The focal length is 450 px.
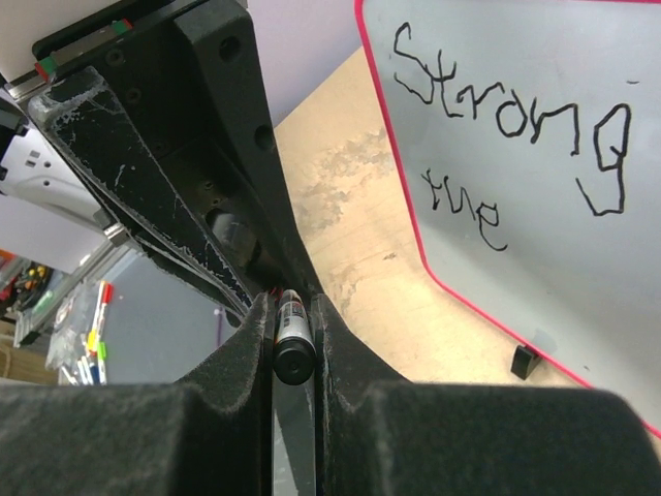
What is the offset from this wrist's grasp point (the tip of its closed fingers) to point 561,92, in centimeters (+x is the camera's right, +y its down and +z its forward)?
(11.1, -9.5, 5.1)

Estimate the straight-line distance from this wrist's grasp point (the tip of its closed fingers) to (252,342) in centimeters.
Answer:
5.1

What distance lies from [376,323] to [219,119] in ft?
1.21

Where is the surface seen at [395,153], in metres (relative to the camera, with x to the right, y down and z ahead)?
(0.048, -0.071, 0.341)

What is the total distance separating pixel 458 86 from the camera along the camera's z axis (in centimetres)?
24.4

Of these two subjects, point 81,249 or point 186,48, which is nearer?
point 186,48

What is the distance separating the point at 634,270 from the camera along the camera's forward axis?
23.1cm

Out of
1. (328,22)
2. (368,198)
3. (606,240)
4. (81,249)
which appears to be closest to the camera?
(606,240)

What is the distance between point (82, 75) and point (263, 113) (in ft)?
0.19

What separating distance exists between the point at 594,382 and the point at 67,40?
370mm

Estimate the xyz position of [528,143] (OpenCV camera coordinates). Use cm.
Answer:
(9.8, -5.2, 23.1)

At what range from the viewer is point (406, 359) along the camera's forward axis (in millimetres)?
446

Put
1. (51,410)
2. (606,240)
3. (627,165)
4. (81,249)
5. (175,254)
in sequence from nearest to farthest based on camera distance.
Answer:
(51,410) → (175,254) → (627,165) → (606,240) → (81,249)

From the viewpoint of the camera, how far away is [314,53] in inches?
27.49

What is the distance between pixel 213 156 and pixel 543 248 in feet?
0.68

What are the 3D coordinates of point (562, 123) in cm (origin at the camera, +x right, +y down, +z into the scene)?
(10.4, -5.6, 20.8)

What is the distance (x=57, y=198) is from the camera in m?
0.44

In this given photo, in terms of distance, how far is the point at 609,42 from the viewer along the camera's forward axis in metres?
0.17

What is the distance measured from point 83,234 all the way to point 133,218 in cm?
95.3

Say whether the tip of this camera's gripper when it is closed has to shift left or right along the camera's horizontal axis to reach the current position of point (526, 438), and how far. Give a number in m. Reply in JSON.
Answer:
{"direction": "right", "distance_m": 0.027}

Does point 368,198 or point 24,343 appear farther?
point 24,343

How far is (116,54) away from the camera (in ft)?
0.41

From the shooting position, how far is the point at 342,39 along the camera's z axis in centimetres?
69.7

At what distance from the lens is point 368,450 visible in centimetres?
3.3

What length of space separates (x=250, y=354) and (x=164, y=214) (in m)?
0.08

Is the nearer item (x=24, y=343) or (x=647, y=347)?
(x=647, y=347)

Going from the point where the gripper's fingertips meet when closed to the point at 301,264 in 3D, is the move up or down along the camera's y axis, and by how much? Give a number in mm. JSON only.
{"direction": "up", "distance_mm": 22}
